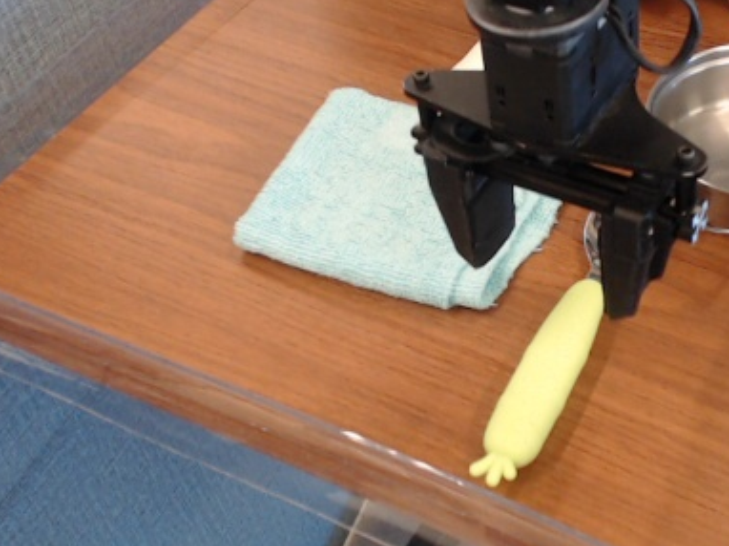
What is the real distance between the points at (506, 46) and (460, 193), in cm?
6.6
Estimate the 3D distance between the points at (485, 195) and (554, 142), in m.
0.055
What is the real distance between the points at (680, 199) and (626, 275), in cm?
3.2
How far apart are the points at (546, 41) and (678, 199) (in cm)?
6.6
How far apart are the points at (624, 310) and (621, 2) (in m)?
0.098
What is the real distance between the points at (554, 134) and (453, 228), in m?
0.068
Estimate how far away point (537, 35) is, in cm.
30.2
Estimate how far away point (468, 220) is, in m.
0.379
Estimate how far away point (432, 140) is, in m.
0.368
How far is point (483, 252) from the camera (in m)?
0.397
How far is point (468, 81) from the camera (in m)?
0.364
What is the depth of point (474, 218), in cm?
38.3
